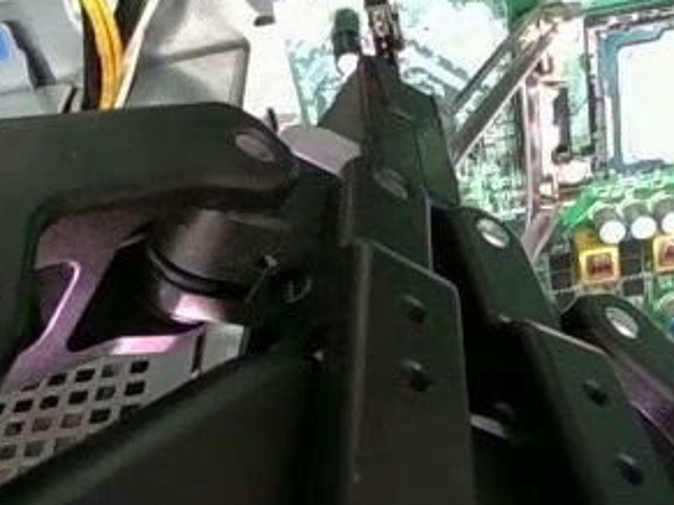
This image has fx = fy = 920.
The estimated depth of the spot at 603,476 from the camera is 3.4 inches.
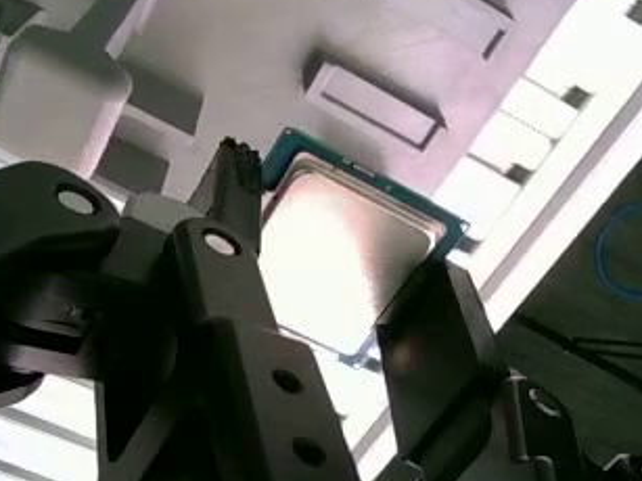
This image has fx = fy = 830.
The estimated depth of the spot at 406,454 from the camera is 5.4 inches.
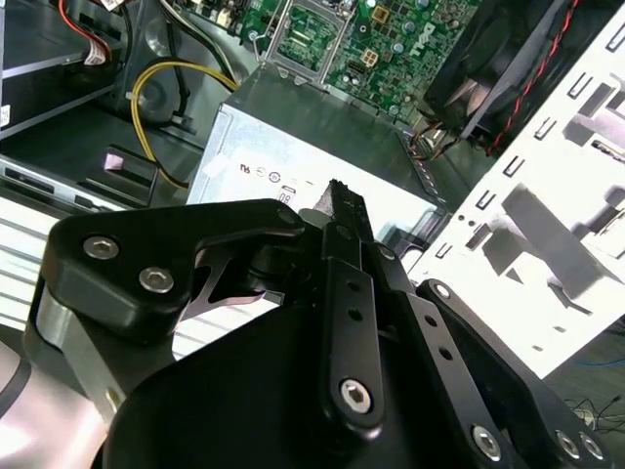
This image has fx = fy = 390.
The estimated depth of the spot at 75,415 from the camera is 15.6 inches.
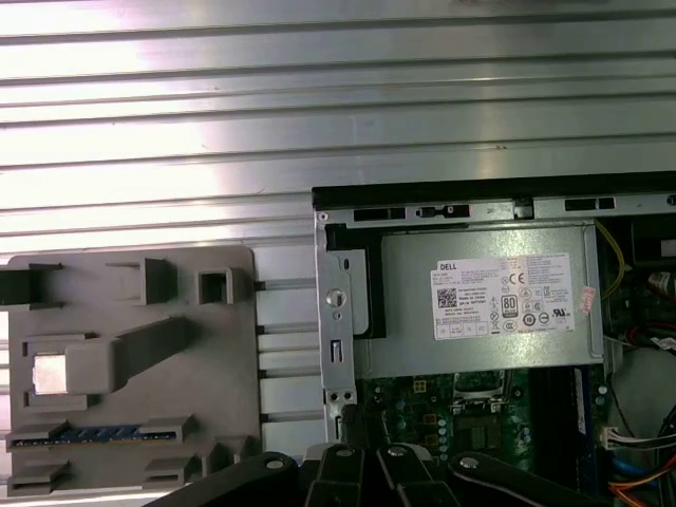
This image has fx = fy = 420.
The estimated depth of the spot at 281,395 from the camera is 14.9 inches.
